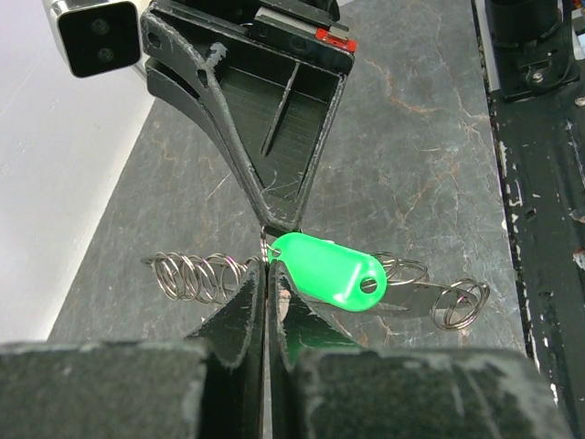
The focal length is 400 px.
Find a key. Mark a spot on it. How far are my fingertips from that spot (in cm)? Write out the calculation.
Where the fingertips would meet: at (268, 270), depth ~ 14.9 cm
Key: at (326, 270), depth ~ 14.5 cm
Forward = object depth - fingertip depth = 14.5 - 14.9 = -0.4 cm
Right of the fingertips ~ 2.1 cm
Down from the fingertips ~ -0.1 cm
Total distance = sqrt(forward**2 + right**2 + down**2) = sqrt((-0.4)**2 + 2.1**2 + (-0.1)**2) = 2.1 cm
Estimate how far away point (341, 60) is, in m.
0.18
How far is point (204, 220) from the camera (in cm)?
61.2
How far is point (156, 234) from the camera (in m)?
0.66
